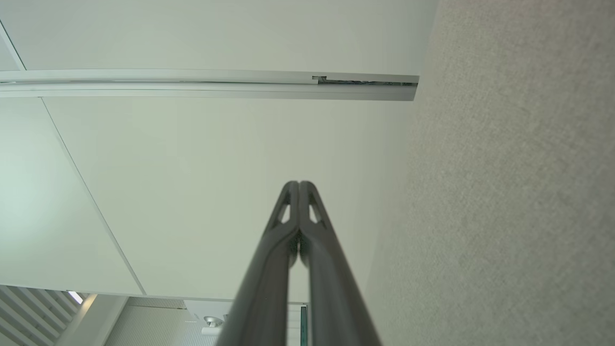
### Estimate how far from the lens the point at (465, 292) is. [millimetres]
224

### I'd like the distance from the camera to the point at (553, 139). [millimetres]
149

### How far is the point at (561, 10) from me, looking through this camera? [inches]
5.7

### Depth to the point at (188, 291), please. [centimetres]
122.3

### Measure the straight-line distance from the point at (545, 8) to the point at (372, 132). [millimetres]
581

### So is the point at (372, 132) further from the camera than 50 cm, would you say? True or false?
true

